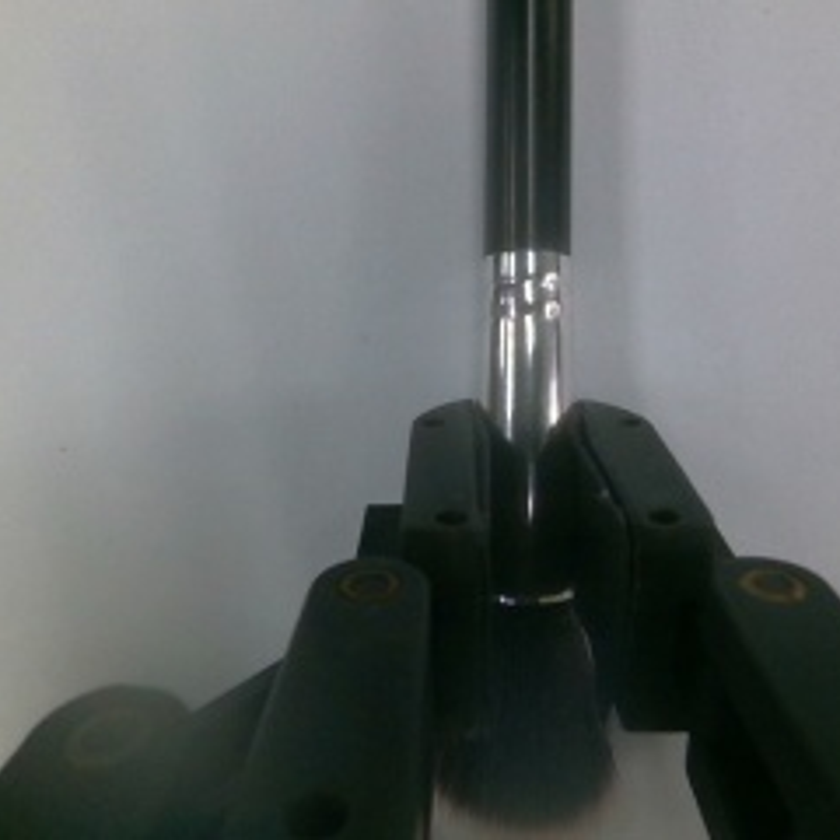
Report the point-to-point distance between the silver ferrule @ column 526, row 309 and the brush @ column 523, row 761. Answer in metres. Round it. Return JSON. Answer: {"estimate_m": 0.05}
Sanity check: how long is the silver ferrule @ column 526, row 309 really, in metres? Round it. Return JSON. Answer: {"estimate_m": 0.02}
